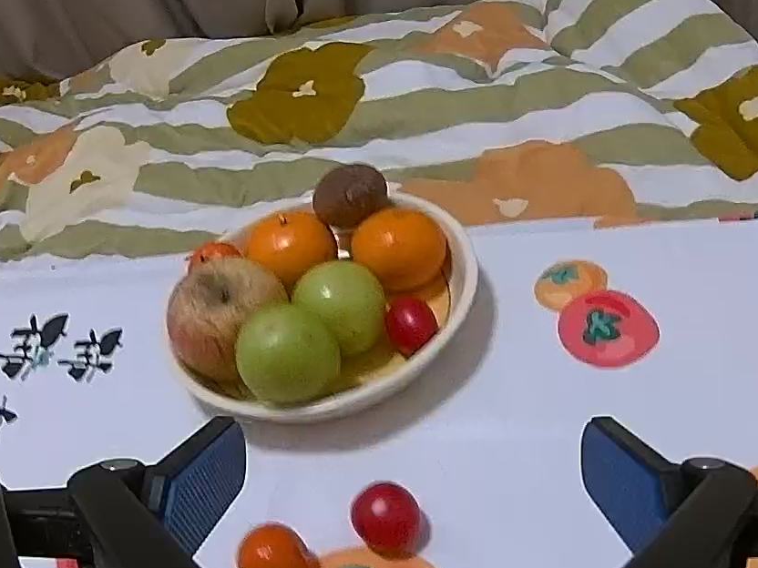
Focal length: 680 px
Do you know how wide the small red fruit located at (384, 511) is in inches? 1.3 inches
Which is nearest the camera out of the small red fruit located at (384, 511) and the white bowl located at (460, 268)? the small red fruit
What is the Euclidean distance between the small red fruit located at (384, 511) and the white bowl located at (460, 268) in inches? 6.5 inches
